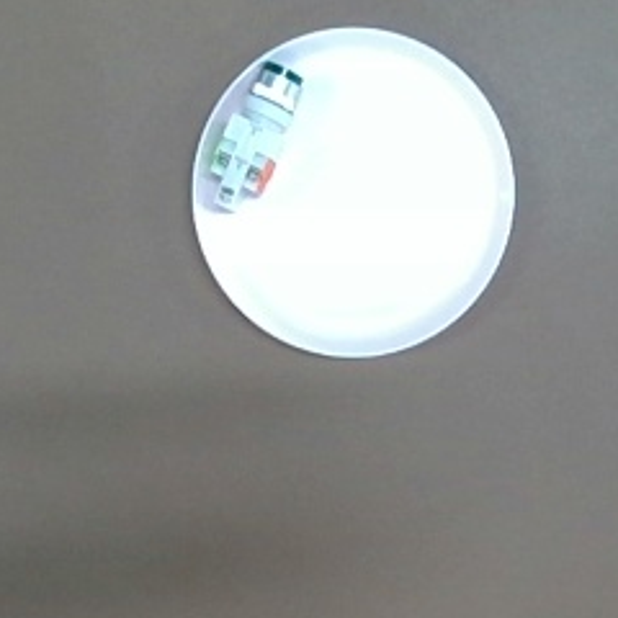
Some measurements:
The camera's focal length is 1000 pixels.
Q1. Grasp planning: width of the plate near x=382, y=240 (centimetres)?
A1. About 18.6 centimetres across.

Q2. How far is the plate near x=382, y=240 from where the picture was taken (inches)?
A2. 23.2 inches or so.

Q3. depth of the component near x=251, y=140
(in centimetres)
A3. Looks like 54.4 centimetres.

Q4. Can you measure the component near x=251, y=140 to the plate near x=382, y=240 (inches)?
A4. About 3.8 inches apart.

